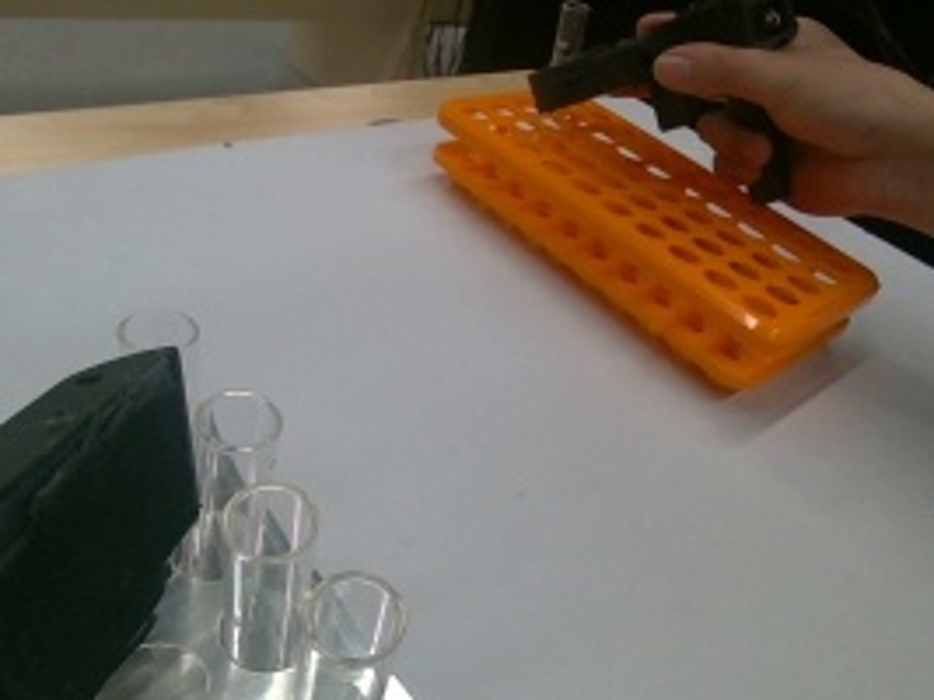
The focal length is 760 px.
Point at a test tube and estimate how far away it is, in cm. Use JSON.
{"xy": [271, 509], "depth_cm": 17.1}
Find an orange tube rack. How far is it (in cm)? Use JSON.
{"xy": [725, 281], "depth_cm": 36.5}
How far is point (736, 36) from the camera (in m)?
0.37
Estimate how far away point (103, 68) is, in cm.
192.8
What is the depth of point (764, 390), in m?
0.38
